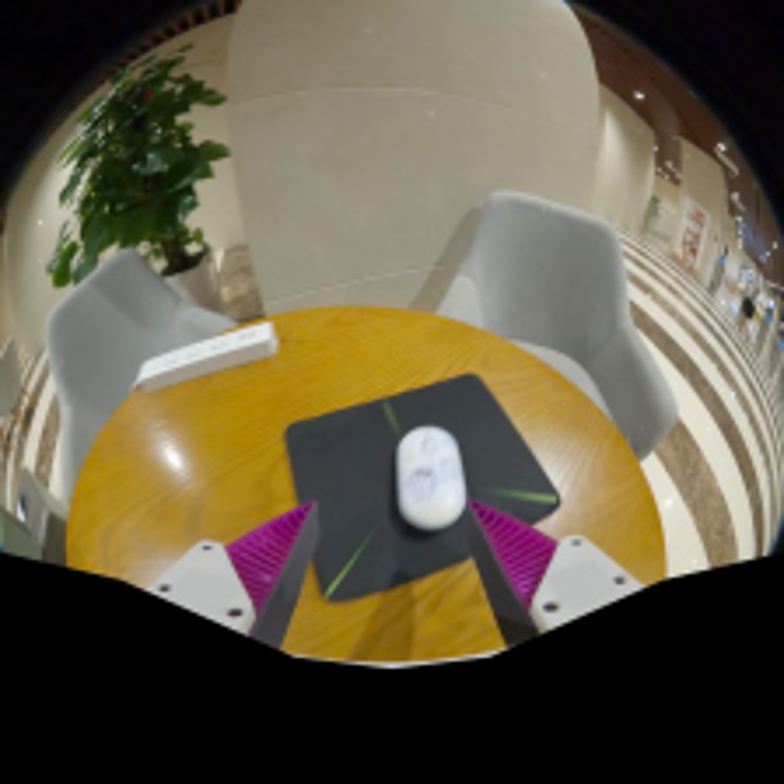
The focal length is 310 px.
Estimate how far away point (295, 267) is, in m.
0.780
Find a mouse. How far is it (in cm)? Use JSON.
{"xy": [432, 481], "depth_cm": 25.6}
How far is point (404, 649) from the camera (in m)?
0.180
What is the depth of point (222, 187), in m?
2.186
